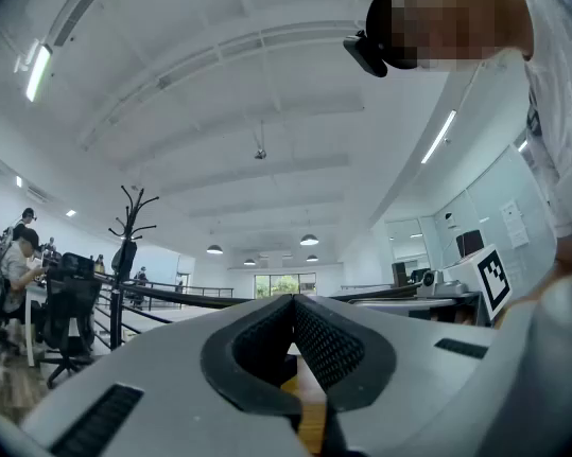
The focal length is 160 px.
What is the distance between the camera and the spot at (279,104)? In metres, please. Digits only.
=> 2.458
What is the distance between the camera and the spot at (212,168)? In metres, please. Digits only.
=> 3.887
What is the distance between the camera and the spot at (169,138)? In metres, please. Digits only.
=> 2.819
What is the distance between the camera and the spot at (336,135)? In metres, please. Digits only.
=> 3.050
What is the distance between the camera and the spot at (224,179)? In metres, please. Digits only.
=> 4.324
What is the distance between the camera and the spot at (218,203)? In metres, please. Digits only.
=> 5.411
